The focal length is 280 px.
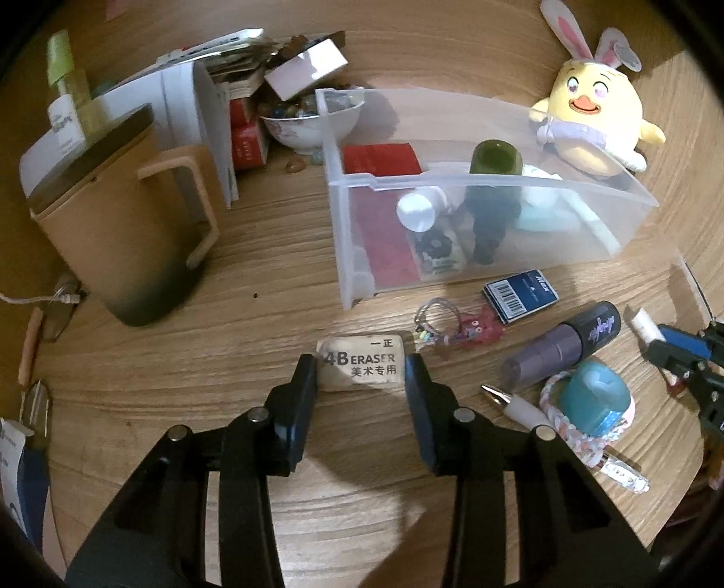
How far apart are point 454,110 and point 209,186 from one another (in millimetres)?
218

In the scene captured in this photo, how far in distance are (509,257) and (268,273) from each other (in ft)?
0.485

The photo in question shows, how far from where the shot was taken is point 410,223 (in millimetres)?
111

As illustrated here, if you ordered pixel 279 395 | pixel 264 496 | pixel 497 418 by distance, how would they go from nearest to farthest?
pixel 264 496 → pixel 279 395 → pixel 497 418

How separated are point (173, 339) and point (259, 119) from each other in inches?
8.03

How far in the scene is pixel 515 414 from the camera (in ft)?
0.342

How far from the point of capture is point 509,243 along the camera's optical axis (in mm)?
136

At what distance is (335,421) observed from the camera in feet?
0.378

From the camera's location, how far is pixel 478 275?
158mm

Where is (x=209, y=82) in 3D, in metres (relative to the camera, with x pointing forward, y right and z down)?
(0.135, -0.110, -0.153)

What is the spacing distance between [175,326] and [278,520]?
0.410 ft

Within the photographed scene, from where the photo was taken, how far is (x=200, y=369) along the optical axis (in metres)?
0.128

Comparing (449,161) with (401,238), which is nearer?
(401,238)

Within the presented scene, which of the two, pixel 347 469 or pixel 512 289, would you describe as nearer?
pixel 347 469

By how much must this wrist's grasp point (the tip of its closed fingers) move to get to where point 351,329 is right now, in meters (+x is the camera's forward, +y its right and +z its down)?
(0.014, -0.005, -0.016)

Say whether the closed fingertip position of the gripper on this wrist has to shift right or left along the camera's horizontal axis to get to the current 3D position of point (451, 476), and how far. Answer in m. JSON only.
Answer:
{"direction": "right", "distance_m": 0.040}

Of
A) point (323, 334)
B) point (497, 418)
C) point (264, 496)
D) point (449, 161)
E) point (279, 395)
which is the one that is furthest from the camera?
point (449, 161)

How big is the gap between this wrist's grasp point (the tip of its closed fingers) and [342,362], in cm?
1.0

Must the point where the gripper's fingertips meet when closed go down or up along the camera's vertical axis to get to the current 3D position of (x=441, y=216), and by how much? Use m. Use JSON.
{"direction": "up", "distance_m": 0.067}

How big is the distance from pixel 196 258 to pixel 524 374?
182 millimetres

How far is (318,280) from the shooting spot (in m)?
0.164

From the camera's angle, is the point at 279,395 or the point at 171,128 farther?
the point at 171,128

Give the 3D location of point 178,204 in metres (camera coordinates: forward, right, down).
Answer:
(0.126, -0.103, -0.049)

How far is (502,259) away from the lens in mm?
148

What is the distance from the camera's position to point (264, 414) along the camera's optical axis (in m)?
0.075

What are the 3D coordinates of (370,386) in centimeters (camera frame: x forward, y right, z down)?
(12.3, 0.4, 4.3)

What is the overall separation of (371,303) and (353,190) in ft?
0.248
